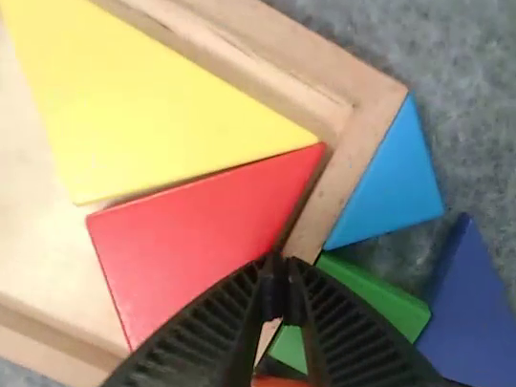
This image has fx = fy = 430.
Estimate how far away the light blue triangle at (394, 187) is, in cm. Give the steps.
Real size: about 2.5 cm
Endpoints: (365, 170), (441, 214)
Apparent size = sqrt((441 - 365)^2 + (214 - 170)^2) = 88 px
Depth = focal length * real size / apparent size = 430 * 2.5 / 88 = 12.2 cm
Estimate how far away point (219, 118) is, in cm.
11.7
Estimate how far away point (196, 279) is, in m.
0.12
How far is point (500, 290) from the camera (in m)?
0.13
